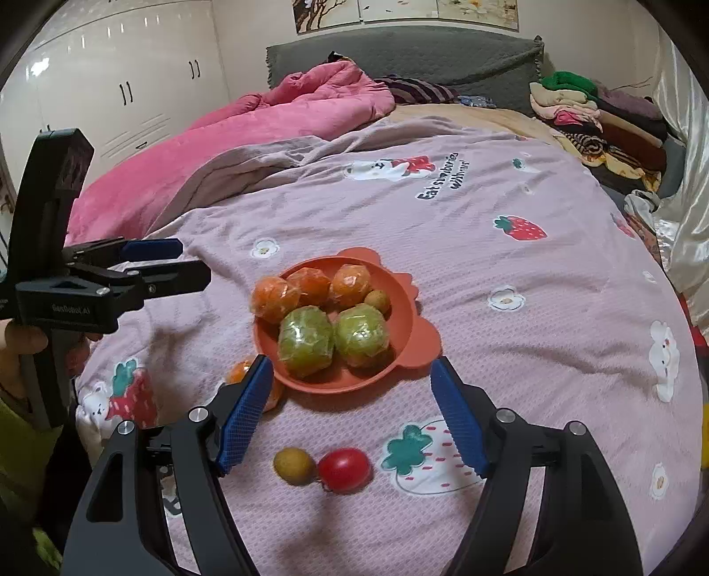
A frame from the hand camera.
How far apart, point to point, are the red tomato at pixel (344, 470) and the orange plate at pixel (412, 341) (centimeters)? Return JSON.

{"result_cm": 10.1}

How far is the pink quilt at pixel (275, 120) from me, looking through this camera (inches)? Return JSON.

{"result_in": 21.2}

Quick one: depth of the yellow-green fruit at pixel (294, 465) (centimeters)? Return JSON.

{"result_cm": 14.6}

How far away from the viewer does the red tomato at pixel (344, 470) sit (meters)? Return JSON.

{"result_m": 0.139}

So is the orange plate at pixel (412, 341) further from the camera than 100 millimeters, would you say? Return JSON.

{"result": true}

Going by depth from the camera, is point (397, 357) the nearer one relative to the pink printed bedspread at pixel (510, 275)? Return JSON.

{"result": true}

